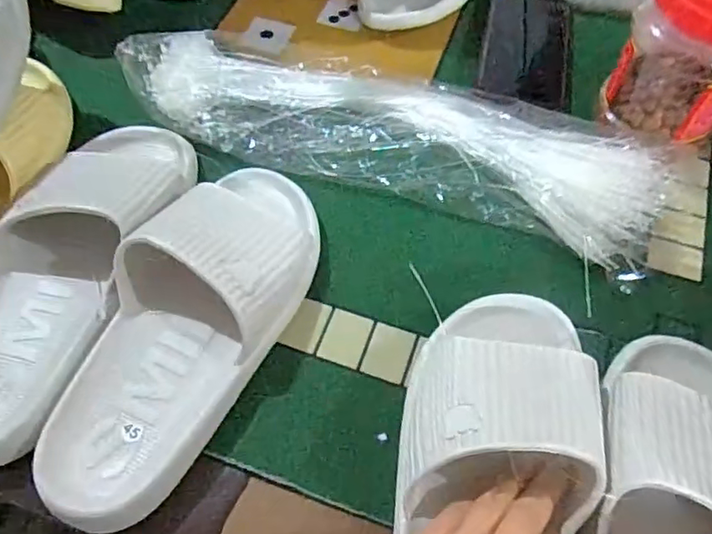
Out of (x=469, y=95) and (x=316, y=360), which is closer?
(x=316, y=360)

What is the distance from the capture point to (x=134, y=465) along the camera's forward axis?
33.8cm

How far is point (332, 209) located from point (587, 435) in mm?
245

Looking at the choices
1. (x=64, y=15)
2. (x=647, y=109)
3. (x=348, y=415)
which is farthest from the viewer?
(x=64, y=15)

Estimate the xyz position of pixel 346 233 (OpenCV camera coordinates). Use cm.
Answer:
(-0.7, -2.5, 44.9)

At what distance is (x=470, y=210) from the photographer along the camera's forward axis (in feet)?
1.51

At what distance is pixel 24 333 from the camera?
1.254 feet

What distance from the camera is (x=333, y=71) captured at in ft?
1.65

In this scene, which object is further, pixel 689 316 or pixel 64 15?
pixel 64 15

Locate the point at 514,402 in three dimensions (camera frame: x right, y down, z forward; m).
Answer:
(0.085, 0.073, 0.318)

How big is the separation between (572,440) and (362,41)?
0.43 metres

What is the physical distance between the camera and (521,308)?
0.39 meters

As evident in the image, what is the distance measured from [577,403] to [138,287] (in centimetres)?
27.9

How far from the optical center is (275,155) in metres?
0.48

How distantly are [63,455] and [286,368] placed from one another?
0.14 metres

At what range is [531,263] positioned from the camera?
43.5 centimetres

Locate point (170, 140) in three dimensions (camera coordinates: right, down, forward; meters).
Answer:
(-0.147, -0.100, 0.471)

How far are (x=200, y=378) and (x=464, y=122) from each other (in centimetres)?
29.0

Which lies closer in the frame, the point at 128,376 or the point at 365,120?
the point at 128,376

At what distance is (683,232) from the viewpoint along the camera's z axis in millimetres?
460

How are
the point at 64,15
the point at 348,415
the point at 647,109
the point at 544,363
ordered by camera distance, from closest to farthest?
1. the point at 544,363
2. the point at 348,415
3. the point at 647,109
4. the point at 64,15

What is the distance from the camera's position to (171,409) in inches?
14.13

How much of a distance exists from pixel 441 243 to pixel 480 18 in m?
0.27
